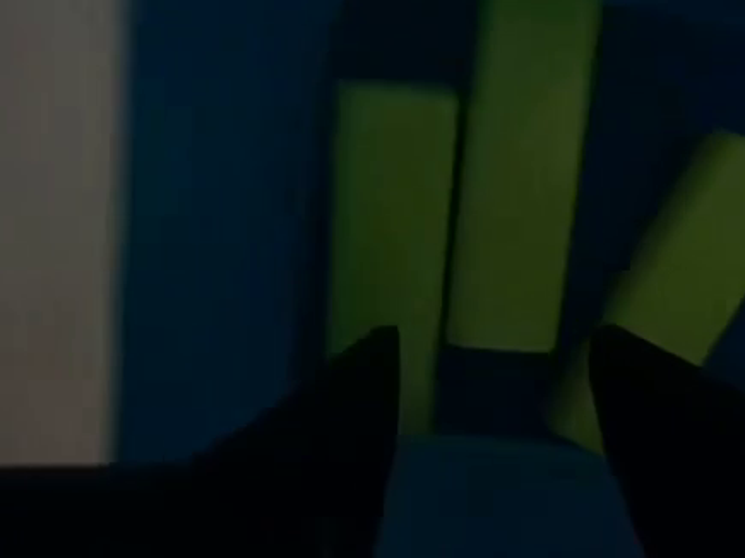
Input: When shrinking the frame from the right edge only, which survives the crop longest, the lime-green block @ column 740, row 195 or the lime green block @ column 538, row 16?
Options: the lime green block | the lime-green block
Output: the lime green block
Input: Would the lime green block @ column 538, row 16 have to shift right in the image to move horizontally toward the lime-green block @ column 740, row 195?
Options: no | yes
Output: yes
